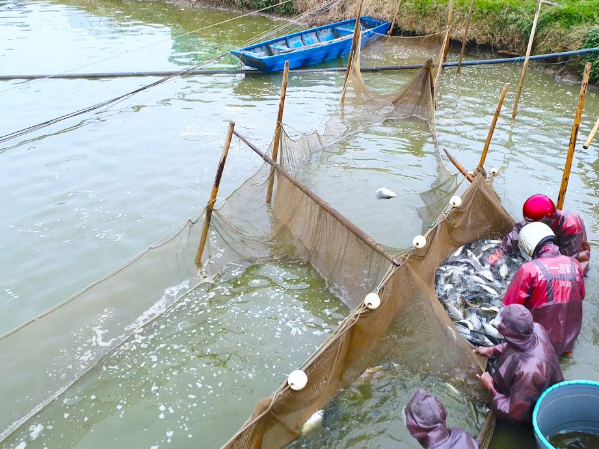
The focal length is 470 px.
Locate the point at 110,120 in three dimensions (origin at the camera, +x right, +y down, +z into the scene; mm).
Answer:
(-4487, -2471, 11107)

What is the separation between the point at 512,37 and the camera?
14294 millimetres

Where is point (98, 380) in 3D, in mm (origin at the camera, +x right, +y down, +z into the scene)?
(-2017, 1568, 4720)

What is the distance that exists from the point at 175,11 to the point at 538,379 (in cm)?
2473

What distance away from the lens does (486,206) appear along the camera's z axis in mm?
5630

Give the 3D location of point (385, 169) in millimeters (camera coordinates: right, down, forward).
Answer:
(1615, -1027, 8710)

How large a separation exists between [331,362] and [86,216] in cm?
562

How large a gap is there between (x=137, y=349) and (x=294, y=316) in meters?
1.76

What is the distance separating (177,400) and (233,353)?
0.76 metres

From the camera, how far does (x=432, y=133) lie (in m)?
8.92

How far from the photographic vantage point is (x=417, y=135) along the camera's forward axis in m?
9.95

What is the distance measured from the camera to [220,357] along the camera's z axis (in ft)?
16.5

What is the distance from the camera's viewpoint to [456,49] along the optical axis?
52.1 feet

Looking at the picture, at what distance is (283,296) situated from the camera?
578cm

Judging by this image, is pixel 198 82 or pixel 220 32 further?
pixel 220 32

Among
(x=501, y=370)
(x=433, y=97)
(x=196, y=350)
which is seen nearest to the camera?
(x=501, y=370)

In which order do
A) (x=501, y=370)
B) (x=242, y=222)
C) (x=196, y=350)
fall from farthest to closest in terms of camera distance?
(x=242, y=222) → (x=196, y=350) → (x=501, y=370)

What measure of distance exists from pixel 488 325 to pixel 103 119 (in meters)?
9.97

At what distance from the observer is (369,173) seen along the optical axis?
859 cm

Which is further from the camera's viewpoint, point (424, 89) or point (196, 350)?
point (424, 89)

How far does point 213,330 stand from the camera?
5.36 meters

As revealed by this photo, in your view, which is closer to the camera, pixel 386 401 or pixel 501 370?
pixel 501 370

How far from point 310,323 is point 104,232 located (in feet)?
12.1
